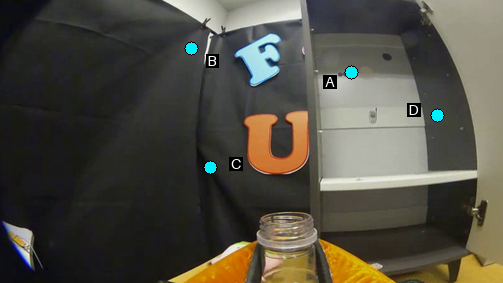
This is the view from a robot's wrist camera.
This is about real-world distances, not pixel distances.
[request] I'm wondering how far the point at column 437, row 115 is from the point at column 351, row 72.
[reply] 31.2 cm
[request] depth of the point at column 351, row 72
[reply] 55.9 cm
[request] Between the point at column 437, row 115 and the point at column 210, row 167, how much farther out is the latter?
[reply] 53.4 cm
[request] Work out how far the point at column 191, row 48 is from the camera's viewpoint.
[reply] 92.1 cm
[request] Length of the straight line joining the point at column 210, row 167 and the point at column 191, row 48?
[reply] 68.7 cm
